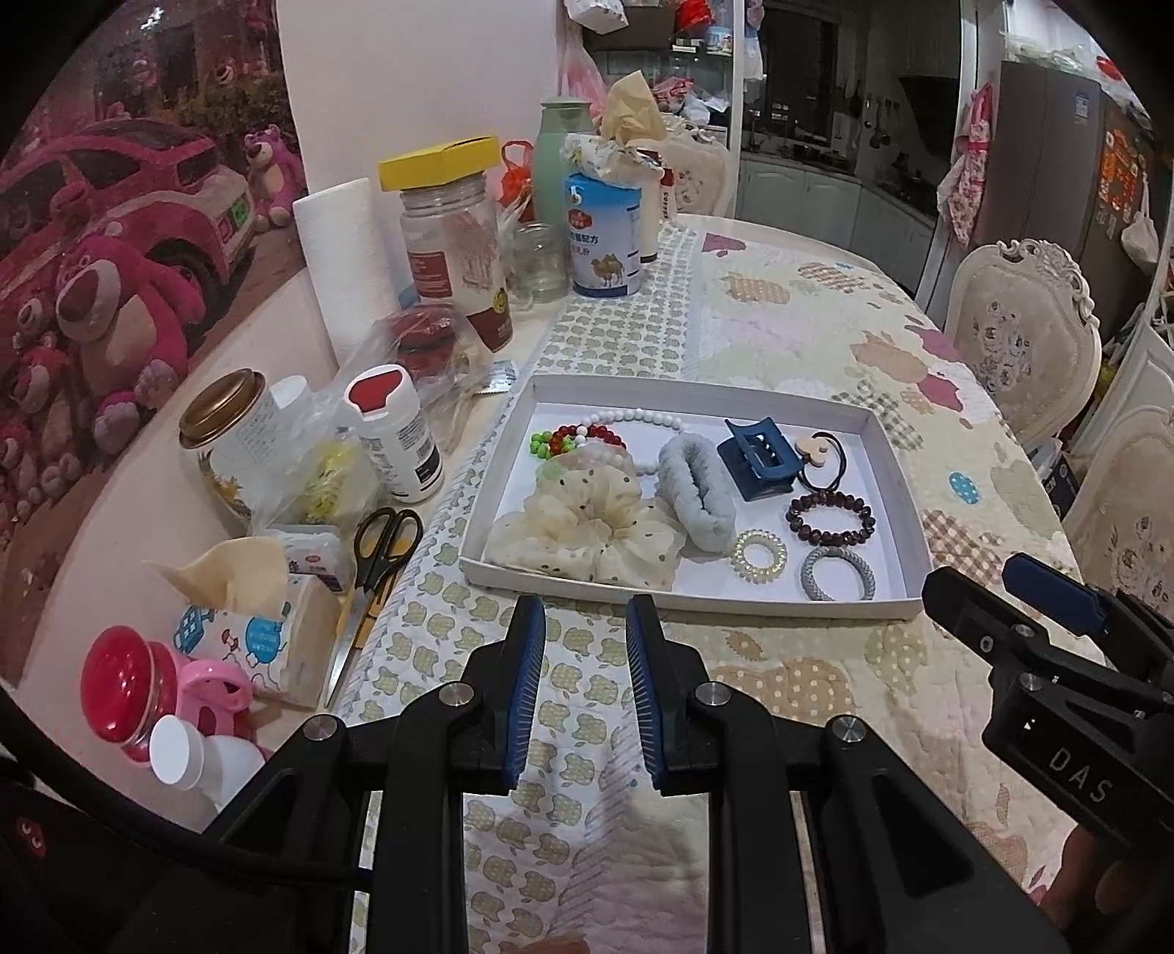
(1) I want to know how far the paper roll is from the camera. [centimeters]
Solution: 34.8 cm
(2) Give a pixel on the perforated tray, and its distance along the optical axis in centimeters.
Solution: I can't see the perforated tray here.
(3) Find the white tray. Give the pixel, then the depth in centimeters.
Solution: (892, 505), 32.2 cm
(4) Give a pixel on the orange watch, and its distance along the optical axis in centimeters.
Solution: I can't see the orange watch here.
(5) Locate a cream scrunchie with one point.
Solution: (588, 535)
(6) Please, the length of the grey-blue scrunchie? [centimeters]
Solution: 9.1 cm
